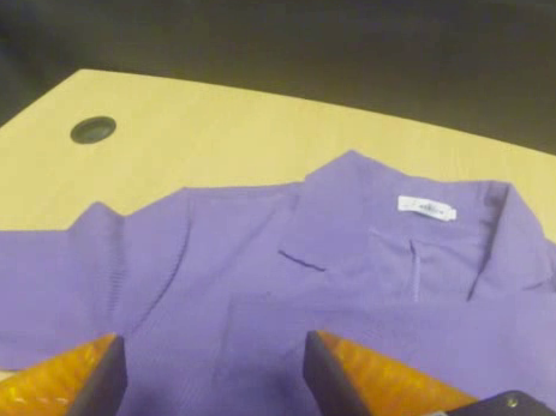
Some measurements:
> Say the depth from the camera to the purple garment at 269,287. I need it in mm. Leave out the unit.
269
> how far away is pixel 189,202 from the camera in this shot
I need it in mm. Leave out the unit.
322
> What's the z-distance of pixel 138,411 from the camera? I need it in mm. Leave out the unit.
192
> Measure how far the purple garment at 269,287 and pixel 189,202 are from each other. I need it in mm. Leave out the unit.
112
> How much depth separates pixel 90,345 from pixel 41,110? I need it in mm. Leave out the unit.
308
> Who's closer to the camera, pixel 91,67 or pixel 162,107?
pixel 162,107
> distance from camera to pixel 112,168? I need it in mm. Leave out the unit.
358
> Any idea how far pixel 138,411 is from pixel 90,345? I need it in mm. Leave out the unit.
103
